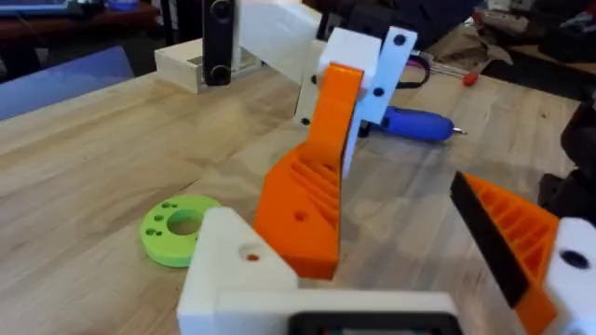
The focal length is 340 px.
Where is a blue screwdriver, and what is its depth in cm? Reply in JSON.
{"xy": [419, 125], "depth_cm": 53.4}
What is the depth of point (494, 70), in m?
1.36
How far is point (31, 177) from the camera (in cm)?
41.3
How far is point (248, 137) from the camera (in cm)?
52.3
